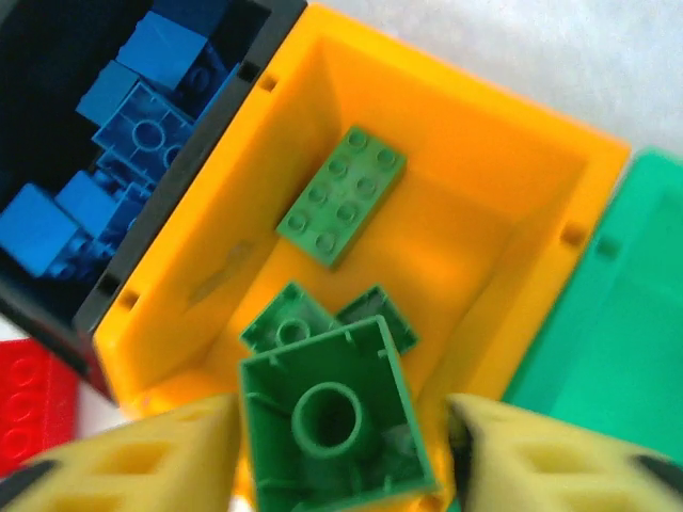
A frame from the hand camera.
If the green brick located at (292, 319) were picked up and set down at the red lego located at (38, 388), it would have traveled across the image to the left.
If the robot picked up the red lego located at (38, 388), it would carry it to the orange bin located at (475, 240) by moving it to the right in the frame.
For the green lego located at (339, 200) to get to the red lego located at (38, 388), it must be dragged across the image to the left.
